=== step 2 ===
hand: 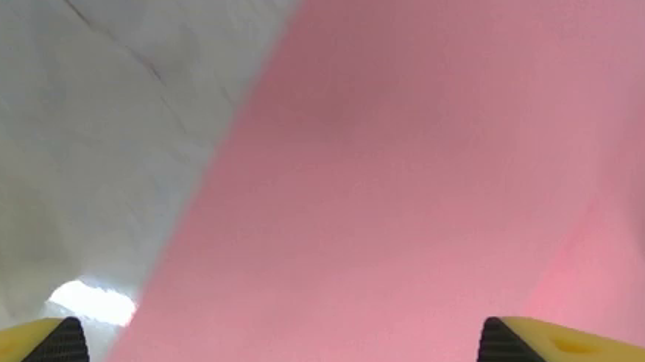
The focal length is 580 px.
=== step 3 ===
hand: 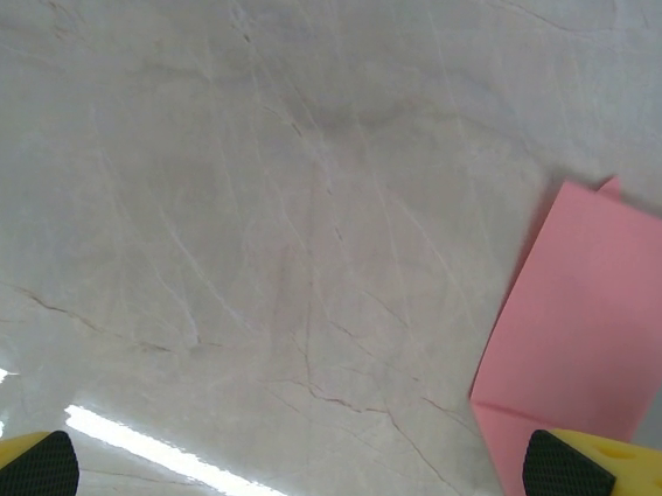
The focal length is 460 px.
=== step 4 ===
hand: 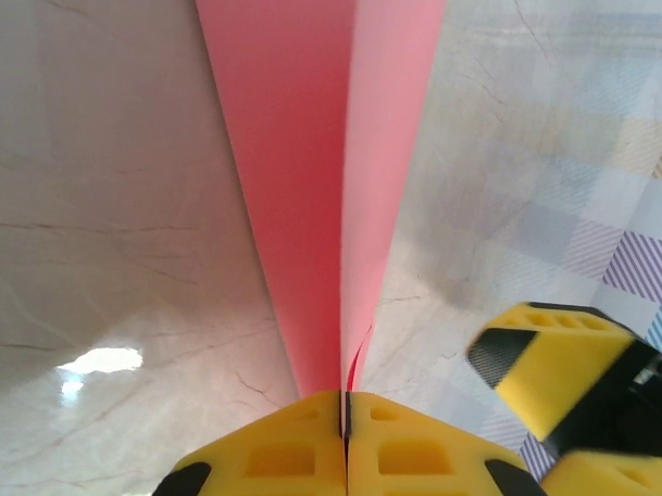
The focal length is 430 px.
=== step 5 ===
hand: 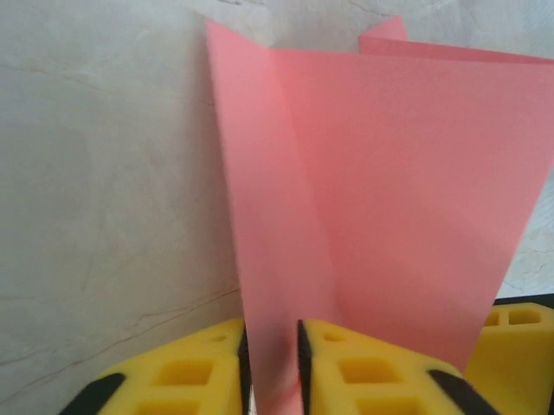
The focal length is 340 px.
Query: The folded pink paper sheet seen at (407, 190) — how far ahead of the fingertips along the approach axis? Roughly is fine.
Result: 28 mm
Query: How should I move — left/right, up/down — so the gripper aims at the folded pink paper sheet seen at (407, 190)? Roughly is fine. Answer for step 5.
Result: 41 mm to the right, 32 mm up
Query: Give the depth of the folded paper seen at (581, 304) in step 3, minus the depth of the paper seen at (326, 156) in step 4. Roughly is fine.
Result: 96 mm
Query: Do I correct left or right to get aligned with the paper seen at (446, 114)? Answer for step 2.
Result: Right
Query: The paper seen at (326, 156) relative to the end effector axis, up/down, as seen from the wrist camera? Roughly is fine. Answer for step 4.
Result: 48 mm up
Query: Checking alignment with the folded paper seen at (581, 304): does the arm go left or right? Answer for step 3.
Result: Right
